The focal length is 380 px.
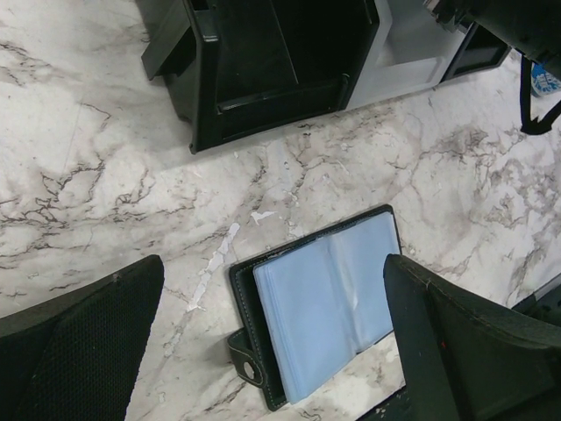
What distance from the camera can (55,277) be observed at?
0.196 meters

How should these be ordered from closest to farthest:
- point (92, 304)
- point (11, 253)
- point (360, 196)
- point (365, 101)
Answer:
point (92, 304), point (11, 253), point (365, 101), point (360, 196)

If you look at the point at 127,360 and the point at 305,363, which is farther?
the point at 305,363

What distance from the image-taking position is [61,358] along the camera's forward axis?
0.083 meters

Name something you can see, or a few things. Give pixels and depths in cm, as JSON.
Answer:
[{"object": "card holder", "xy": [325, 307], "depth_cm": 27.3}]

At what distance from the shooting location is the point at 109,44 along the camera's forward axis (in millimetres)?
218

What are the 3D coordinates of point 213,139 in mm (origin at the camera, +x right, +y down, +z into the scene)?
(-36, -39, 209)

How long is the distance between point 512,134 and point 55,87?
491mm

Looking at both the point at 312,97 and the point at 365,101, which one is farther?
the point at 365,101

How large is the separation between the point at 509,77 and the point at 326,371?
0.440 m

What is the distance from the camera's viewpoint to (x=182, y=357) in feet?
0.746

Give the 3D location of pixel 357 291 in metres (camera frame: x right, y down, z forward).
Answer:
(0.060, 0.063, 0.294)

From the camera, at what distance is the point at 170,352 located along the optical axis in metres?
0.223

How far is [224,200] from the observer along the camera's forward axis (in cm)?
25.0

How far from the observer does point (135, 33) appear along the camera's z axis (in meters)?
0.226

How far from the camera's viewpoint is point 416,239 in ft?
1.157

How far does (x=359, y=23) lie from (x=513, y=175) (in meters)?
0.346

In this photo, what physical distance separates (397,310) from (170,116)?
6.92 inches
